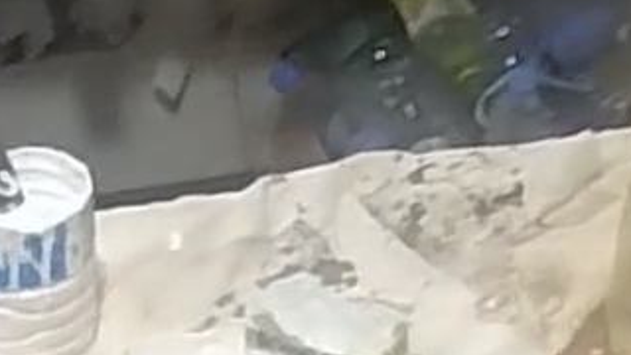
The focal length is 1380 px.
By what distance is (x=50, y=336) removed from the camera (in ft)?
2.129

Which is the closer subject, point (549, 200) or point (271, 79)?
point (549, 200)

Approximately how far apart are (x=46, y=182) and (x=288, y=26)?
1.006 m

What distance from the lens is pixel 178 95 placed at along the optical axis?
67.85 inches

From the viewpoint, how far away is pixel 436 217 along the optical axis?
0.760 meters

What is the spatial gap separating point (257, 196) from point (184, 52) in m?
0.974

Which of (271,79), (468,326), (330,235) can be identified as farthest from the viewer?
(271,79)

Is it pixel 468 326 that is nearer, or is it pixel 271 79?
pixel 468 326

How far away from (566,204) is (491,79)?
78.4cm

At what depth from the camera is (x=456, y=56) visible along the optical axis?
1.541 meters

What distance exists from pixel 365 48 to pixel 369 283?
0.878 m

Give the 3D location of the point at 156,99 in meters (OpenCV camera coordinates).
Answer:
(-0.197, -0.097, 1.730)

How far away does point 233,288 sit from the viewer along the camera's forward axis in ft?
2.333

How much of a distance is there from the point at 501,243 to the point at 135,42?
105.0 cm

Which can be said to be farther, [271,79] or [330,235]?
[271,79]

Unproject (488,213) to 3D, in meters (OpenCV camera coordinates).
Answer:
(0.094, 0.020, 0.751)

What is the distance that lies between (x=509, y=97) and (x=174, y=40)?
1.440 feet

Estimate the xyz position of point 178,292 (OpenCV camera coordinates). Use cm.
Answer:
(-6.9, 5.8, 70.5)

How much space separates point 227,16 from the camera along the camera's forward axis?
170.8 centimetres

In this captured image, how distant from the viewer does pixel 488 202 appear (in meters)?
0.757

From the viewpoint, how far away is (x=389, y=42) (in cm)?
155.7

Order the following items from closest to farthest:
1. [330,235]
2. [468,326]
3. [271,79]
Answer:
1. [468,326]
2. [330,235]
3. [271,79]

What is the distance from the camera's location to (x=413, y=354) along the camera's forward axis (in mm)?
671
